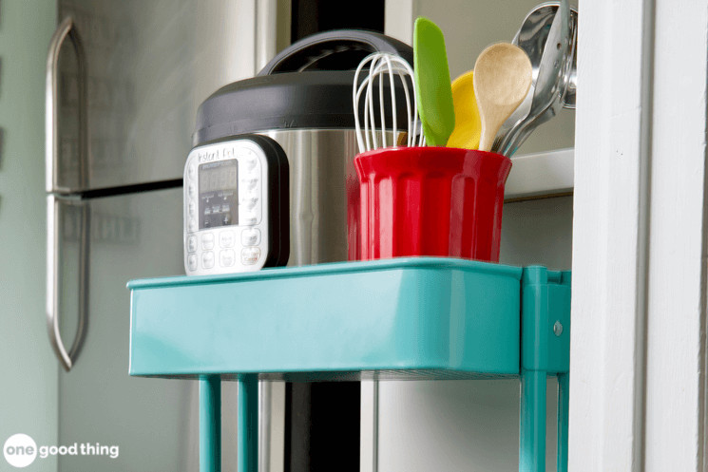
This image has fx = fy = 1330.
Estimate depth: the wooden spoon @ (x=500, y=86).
138.8 centimetres

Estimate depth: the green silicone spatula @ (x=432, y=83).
137.5 centimetres

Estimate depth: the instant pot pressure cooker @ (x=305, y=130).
148.9 centimetres

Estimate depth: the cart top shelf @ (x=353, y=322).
130.5 centimetres

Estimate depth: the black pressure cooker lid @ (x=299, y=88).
149.4 centimetres

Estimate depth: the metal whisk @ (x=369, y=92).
142.4 centimetres

